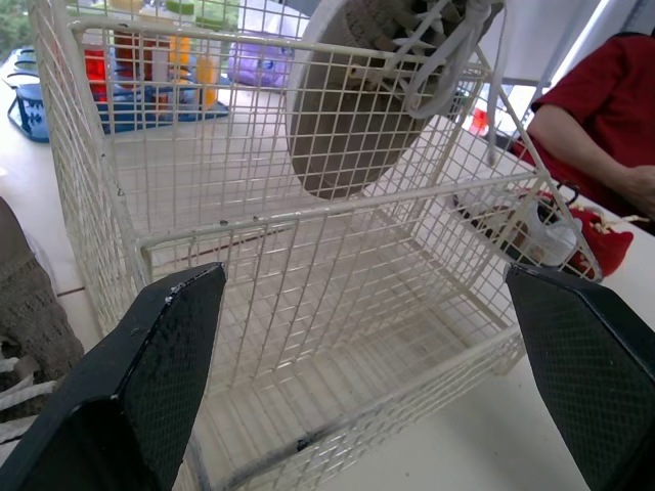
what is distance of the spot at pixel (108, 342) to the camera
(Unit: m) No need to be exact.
Approx. 0.06 m.
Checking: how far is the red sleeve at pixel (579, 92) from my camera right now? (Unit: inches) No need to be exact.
Approx. 35 in.
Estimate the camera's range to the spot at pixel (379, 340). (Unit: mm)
Approx. 293 mm.
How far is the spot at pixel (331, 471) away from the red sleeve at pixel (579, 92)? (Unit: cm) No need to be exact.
Approx. 101 cm.
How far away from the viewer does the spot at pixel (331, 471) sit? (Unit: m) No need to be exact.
Approx. 0.20 m.
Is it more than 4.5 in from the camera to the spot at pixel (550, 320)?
No.
